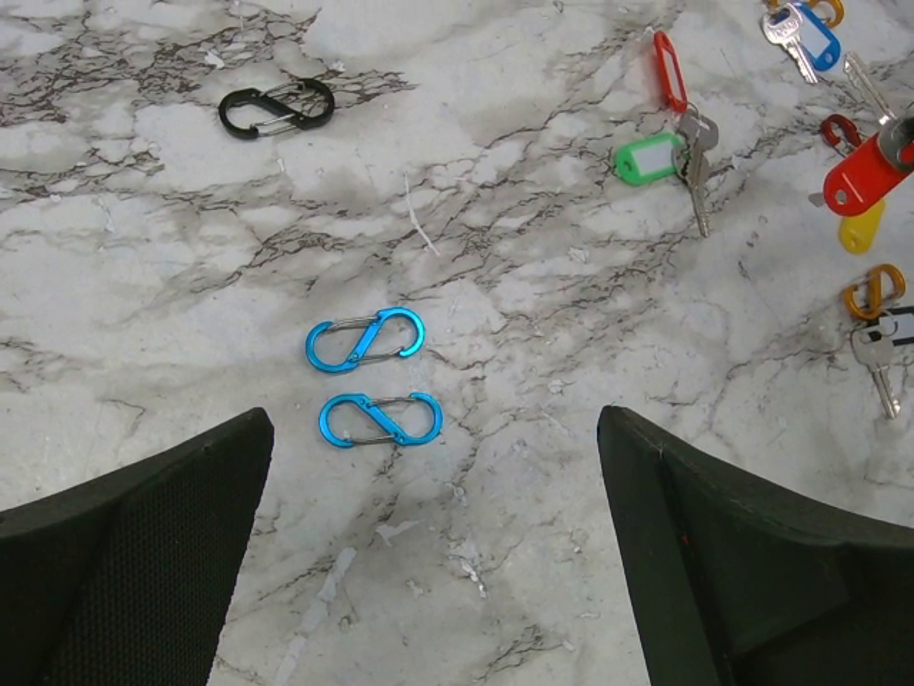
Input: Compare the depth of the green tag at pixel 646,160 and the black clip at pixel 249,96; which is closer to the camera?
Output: The black clip sits closer.
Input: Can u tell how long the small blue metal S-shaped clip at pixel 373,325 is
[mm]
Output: It's about 52mm long.
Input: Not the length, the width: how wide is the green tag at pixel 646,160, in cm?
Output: About 2.3cm, judging by the image.
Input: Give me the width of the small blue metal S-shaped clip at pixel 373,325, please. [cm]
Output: Something like 2.0cm.
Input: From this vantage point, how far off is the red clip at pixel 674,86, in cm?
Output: It's about 31.3cm away.
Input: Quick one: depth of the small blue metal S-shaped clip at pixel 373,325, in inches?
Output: Depth: 9.6in.
